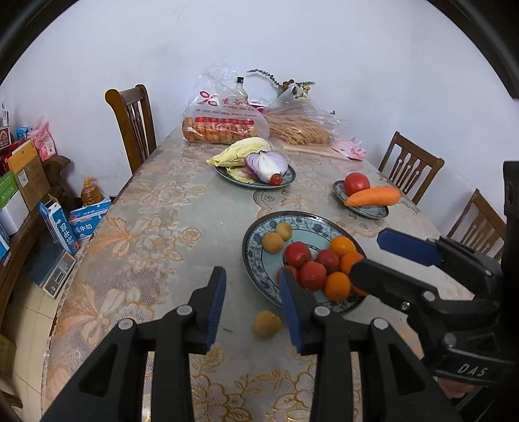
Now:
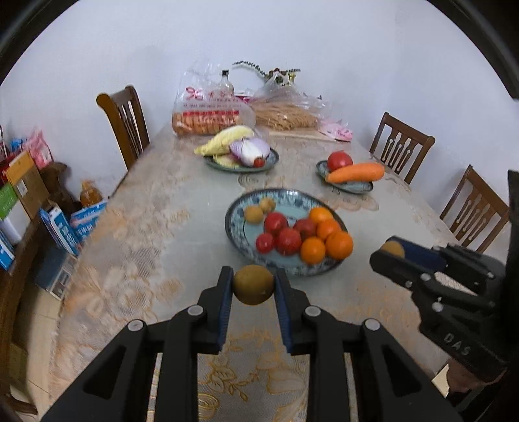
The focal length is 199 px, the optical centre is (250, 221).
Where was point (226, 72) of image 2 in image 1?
[241, 79]
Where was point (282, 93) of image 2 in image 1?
[298, 105]
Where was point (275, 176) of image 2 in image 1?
[292, 195]
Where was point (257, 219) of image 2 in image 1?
[276, 248]
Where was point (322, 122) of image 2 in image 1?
[336, 139]
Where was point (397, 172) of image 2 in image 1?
[405, 193]
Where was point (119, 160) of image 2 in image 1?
[124, 161]
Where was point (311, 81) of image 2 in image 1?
[324, 96]
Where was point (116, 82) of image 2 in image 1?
[127, 79]
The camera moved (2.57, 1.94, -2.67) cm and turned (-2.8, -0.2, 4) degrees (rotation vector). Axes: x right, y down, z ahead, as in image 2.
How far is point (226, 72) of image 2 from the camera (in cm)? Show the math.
Match in image 1: (241, 79)
Lens distortion: too large to triangulate
Estimated depth ~ 68.1 cm
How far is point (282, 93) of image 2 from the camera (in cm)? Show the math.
Match in image 1: (298, 105)
Lens distortion: too large to triangulate
Estimated depth ~ 64.8 cm
